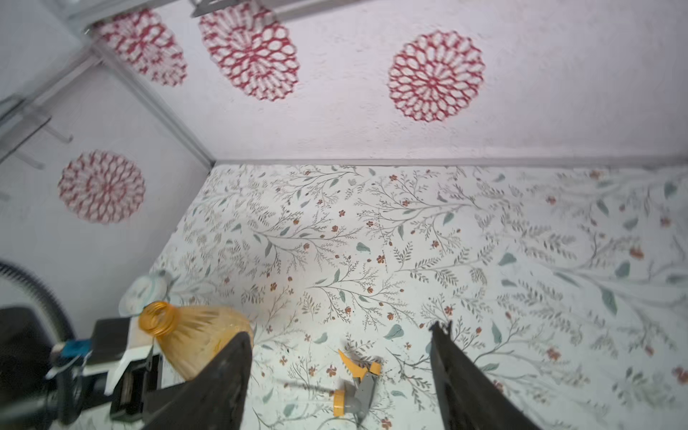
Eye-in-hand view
[INFO] the bottle at (x=192, y=332) side relative to gripper (left/right): left
[INFO] tool tip to the bottle at (x=192, y=332) along axis: 11.7 centimeters
